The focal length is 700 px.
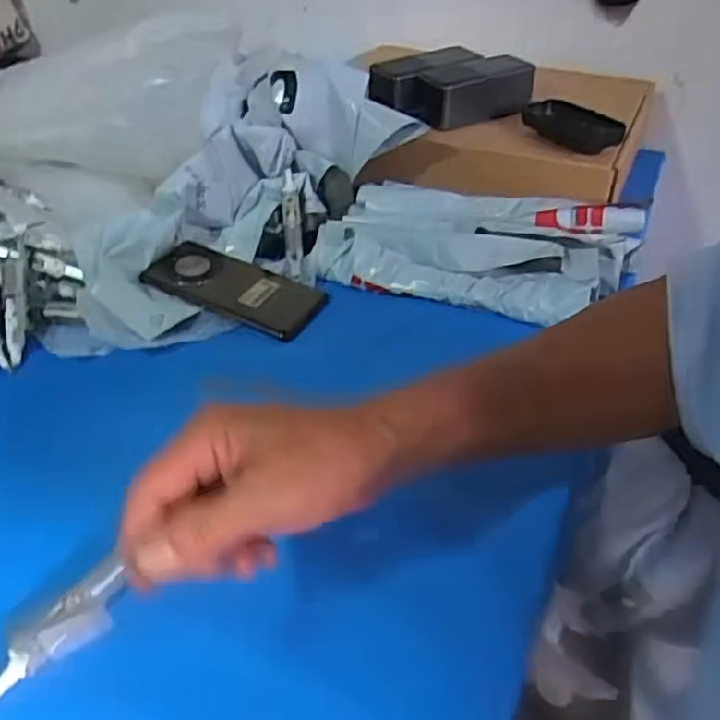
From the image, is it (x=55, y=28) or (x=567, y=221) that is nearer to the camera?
(x=567, y=221)

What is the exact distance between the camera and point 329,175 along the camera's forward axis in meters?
0.727

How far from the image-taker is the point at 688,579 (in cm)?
96.9

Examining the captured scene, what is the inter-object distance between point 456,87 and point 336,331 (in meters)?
0.291

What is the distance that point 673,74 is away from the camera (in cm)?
81.5

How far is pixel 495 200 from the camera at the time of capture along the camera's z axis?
687mm

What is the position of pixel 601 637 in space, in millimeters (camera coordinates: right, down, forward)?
(347, 399, 1009)

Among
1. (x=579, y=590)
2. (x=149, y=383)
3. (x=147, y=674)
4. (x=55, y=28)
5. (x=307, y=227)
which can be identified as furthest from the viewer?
(x=55, y=28)

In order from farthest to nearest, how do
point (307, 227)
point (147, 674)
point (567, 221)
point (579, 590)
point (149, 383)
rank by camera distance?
point (579, 590), point (307, 227), point (567, 221), point (149, 383), point (147, 674)

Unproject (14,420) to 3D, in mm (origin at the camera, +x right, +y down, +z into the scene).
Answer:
(-271, 47, 549)

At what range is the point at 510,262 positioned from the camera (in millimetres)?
608

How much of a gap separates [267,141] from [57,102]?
26.6cm

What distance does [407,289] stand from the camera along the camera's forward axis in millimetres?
641

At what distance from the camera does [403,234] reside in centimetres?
66.3

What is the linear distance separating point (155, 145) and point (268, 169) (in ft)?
0.537

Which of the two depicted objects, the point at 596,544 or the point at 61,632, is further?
the point at 596,544

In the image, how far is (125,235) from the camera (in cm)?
65.9

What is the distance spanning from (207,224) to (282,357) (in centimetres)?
18.3

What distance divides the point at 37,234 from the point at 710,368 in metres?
0.581

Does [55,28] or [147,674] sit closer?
[147,674]

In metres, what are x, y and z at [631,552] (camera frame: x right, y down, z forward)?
(0.385, 0.273, 0.993)

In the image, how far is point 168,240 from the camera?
667 mm

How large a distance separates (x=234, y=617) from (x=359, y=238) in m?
0.379
